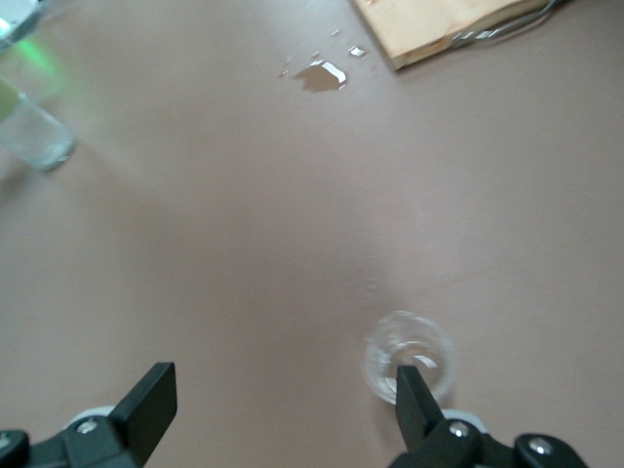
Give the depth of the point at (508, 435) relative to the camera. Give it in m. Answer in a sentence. The picture puts the point at (508, 435) at a depth of 0.220 m.
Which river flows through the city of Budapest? The Danube
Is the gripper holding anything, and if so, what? The gripper's jaws are open, and nothing is held between them.
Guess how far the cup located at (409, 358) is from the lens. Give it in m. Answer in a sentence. From where the picture was taken, the cup located at (409, 358) is about 0.256 m away.
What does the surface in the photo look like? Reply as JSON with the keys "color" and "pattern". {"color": "pinkish beige", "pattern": "plain"}
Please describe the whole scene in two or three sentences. Two black gripper fingers reach in from the bottom of the photo over a plain table, with a small clear cup near the right finger. At the top there is a little spilled liquid beside the corner of a light wooden object with a metal piece on its edge. More clear, glass-like objects are partly in view at the upper left, near a green glow.
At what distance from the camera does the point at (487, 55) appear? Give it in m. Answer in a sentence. The camera sees the point at (487, 55) at a depth of 0.373 m.
